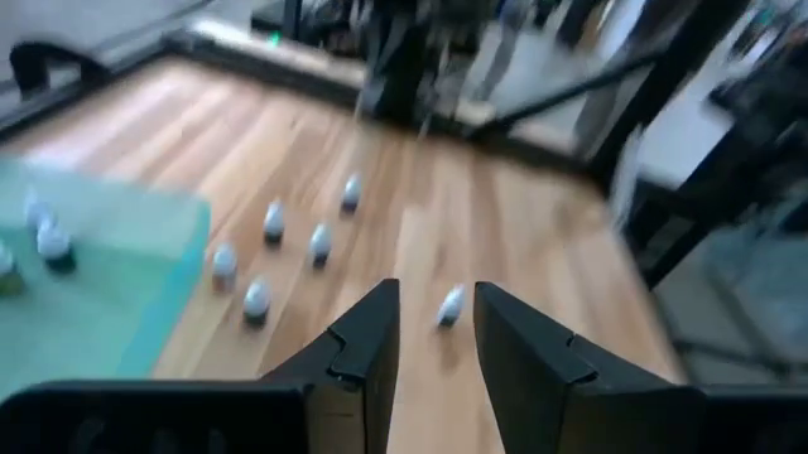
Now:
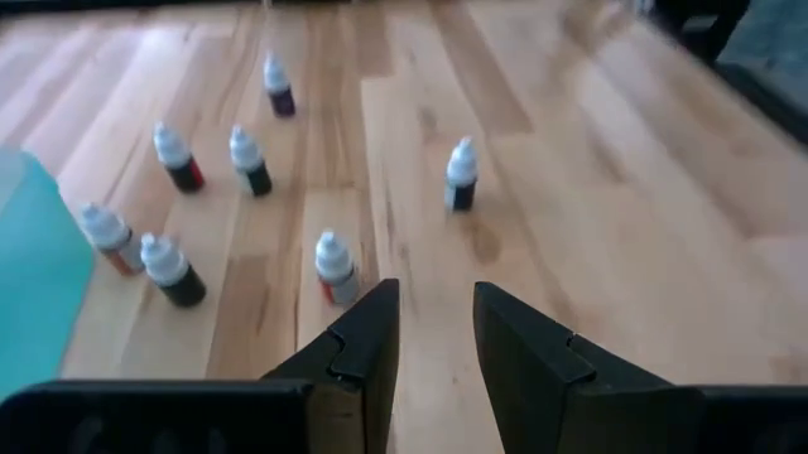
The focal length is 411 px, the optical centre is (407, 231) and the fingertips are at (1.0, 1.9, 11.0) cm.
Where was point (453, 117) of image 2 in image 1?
[459, 261]
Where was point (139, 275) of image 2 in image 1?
[226, 296]
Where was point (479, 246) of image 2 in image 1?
[445, 360]
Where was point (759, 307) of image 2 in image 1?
out of view
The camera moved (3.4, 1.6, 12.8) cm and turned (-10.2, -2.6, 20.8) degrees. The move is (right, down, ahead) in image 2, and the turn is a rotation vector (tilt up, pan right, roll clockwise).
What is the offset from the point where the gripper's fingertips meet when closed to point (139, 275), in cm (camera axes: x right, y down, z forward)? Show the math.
Match in image 1: (226, 296)
Lens distortion: small
Without the rotation = (226, 296) rotated by (10.2, 2.6, -20.8) degrees = (272, 277)
Disparity in x = 272 - 139 = 133 px
Pixels from centre = 272 - 407 = -135 px
Depth = (focal length * move right - pixels from centre * move ahead) / disparity = (411 * 3.4 - (-135) * 12.8) / 133 = (1397.4 - (-1728)) / 133 = 3125.4 / 133 = 23.5 cm
Right of the camera ~ -15.5 cm
Down from the camera ~ 2.5 cm
From the fingertips = (right, down, depth) - fingertips = (-15.5, 2.5, 23.5) - (1.0, 1.9, 11.0) = (-16.5, 0.6, 12.5) cm
Would closing now pinch that exact spot? no
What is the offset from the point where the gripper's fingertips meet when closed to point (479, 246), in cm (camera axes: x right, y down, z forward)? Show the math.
Match in image 1: (445, 360)
Lens distortion: small, but there's too little parallax to triangulate reliably
Depth ~ 24.5 cm
Right of the camera = (x - centre x) * depth / focal length = (479 - 407) * 24.5 / 411 = 4.3 cm
Down from the camera = (y - centre y) * depth / focal length = (246 - 231) * 24.5 / 411 = 0.9 cm
From the fingertips = (right, down, depth) - fingertips = (4.3, 0.9, 24.5) - (1.0, 1.9, 11.0) = (3.3, -1.0, 13.5) cm
Would closing now pinch that exact spot? no
